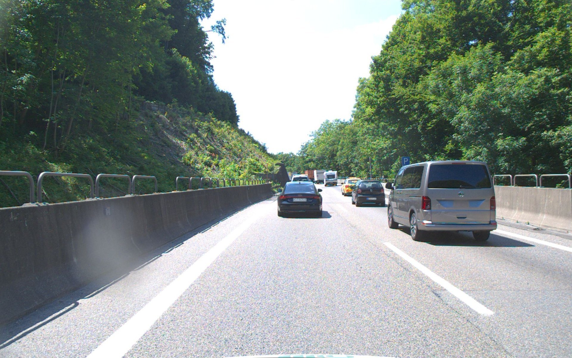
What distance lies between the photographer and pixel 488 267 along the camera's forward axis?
27.7ft

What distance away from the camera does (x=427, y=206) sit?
11218 mm

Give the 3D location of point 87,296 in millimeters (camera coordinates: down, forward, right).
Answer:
(1488, 6270, -2646)

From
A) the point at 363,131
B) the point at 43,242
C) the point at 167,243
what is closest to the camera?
the point at 43,242

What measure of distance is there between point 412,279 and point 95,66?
40.5 meters

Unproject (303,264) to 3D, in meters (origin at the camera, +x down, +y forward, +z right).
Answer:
(1.54, 8.79, 0.24)

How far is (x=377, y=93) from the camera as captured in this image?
50321 millimetres

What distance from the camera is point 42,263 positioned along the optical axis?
5953mm

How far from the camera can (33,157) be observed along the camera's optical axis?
35.9 meters

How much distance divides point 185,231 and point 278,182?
54.7 meters

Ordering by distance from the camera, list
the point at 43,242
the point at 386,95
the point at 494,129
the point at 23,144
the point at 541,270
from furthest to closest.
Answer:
the point at 386,95
the point at 23,144
the point at 494,129
the point at 541,270
the point at 43,242

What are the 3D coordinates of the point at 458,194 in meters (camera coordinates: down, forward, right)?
(0.41, 11.04, 3.85)

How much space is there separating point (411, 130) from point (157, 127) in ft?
97.0

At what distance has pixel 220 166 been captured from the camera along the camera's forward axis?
191ft

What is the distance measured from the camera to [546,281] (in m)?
7.21

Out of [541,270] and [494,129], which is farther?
[494,129]

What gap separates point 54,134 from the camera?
42357 millimetres

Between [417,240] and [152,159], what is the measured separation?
3815 cm

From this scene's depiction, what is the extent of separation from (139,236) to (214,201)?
9425 mm

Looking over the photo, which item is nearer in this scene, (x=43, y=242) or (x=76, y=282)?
(x=43, y=242)

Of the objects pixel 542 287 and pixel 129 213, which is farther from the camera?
pixel 129 213

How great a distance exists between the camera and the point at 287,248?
432 inches

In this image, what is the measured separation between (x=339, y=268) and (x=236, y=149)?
64.1 meters
